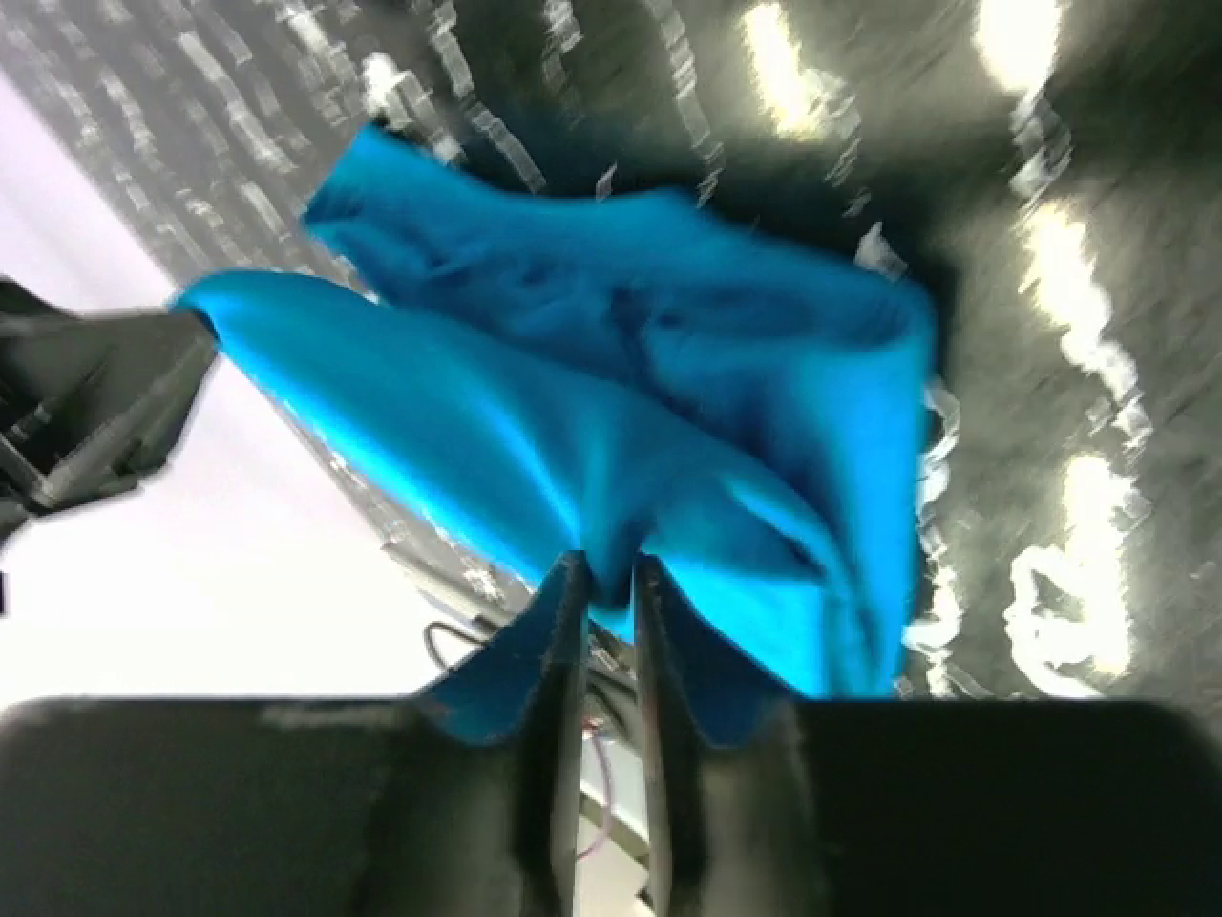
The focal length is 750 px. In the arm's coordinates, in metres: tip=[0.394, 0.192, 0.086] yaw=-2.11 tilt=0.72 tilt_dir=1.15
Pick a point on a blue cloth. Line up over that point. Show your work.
Blue cloth: pixel (694, 390)
Going straight down, the gripper lands at: (617, 555)
Error right in the image ≈ -0.021 m (measured parallel to the ground, though from here the point appears right of the landing spot)
Error up in the image ≈ -0.013 m (measured parallel to the ground, though from here the point appears above the landing spot)
Image right, in the arm's axes = (cos(yaw), sin(yaw)) = (cos(-2.11), sin(-2.11)) = (-0.513, -0.858)
Image up, in the arm's axes = (-sin(yaw), cos(yaw)) = (0.858, -0.513)
Move = error right * image right + error up * image up = -0.021 * (-0.513, -0.858) + (-0.013) * (0.858, -0.513) = (0.000, 0.025) m
New position = tip + move = (0.394, 0.192) + (0.000, 0.025) = (0.394, 0.217) m
Length of the move = sqrt(0.000^2 + 0.025^2) = 0.025 m
Lined up already (within 0.02 m)? 0.025 >= 0.02, so no
